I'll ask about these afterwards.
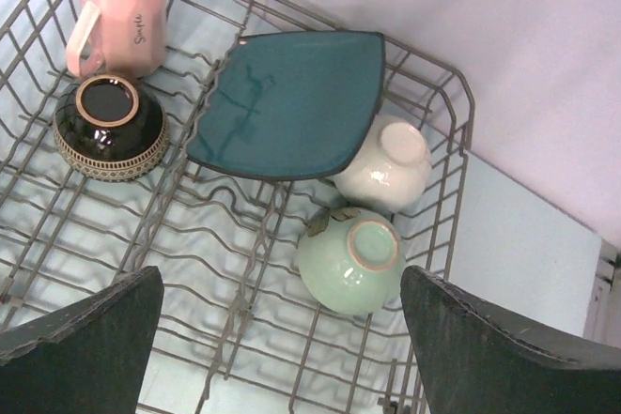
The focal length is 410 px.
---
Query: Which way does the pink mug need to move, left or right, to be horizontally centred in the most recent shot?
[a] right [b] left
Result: [a]
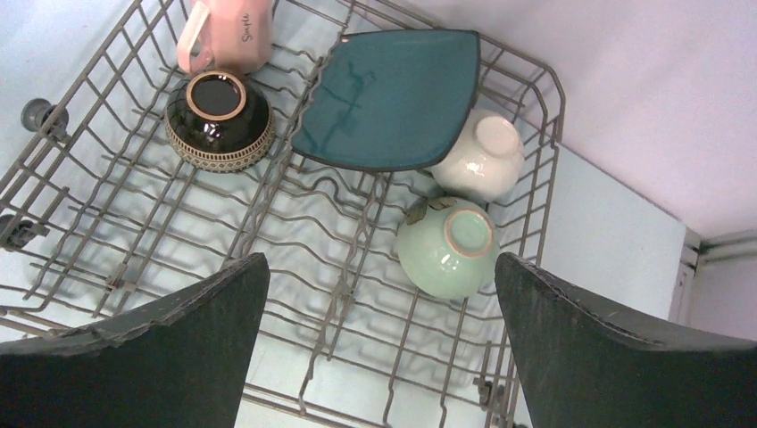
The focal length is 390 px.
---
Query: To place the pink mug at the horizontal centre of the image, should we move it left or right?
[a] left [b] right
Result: [b]
